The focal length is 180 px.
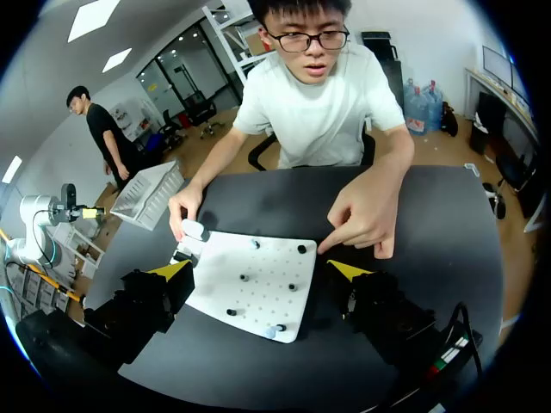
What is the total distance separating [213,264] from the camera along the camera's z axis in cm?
31.2

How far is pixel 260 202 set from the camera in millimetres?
385

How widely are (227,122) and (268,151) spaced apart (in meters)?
1.73

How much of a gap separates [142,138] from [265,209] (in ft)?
16.23

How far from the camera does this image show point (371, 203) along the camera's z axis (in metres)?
0.17

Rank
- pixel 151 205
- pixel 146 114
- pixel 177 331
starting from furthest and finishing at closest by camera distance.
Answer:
pixel 146 114
pixel 151 205
pixel 177 331

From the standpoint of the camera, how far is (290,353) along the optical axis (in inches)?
6.95

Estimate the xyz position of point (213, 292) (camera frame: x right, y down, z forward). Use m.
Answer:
(-0.089, 0.156, 0.274)

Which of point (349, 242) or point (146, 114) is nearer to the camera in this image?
point (349, 242)

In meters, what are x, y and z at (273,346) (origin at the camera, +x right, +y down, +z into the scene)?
(0.011, 0.199, 0.190)

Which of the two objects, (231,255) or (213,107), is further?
(213,107)

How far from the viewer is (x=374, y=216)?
166mm

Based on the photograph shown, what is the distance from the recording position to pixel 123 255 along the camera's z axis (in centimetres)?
45.7

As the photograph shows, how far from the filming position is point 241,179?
467 mm

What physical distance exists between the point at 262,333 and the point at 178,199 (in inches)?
13.56

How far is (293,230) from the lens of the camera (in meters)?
0.31

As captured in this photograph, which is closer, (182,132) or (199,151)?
(199,151)

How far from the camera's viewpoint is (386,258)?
0.20 meters

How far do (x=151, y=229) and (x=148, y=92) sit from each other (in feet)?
17.63

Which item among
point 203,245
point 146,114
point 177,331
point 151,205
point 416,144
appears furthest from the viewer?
point 146,114

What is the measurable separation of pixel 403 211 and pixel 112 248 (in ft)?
2.98

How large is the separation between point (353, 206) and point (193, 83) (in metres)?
5.27

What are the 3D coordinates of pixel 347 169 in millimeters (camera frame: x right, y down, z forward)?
(171, -66, 351)
